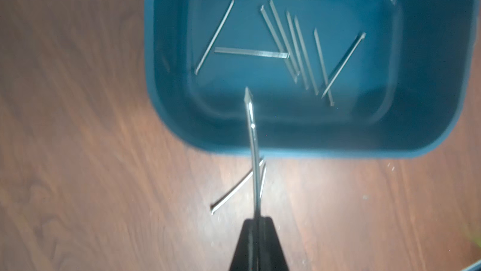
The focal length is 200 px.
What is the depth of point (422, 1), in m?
0.193
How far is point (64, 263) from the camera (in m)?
0.191
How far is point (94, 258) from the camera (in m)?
0.195
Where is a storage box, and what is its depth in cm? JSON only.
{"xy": [462, 49], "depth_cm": 16.4}
